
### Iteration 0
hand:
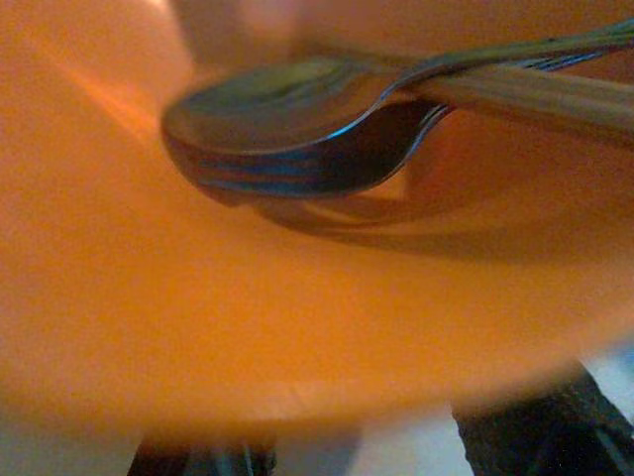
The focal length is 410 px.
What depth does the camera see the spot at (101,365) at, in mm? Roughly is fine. approx. 74 mm
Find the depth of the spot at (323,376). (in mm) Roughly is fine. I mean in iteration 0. approx. 71 mm

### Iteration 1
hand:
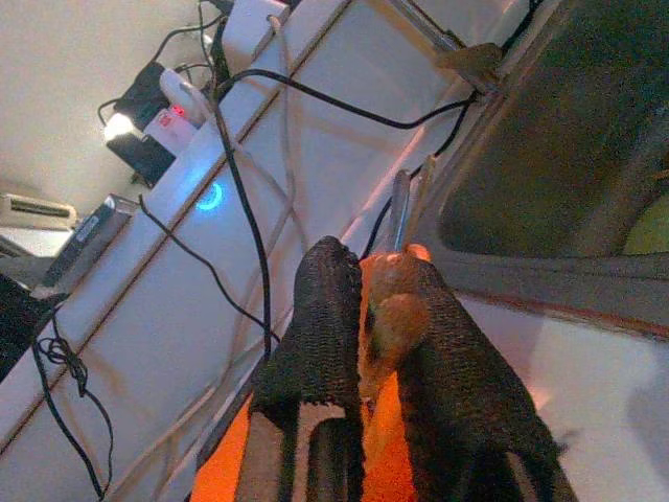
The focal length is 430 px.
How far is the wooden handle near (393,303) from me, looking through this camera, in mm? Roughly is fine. approx. 72 mm
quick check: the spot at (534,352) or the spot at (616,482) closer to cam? the spot at (616,482)
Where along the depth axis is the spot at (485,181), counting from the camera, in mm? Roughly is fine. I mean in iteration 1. approx. 437 mm
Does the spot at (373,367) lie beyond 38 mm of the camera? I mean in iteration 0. yes
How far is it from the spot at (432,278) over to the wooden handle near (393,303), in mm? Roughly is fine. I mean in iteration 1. approx. 15 mm
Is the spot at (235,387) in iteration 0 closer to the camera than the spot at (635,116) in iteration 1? yes
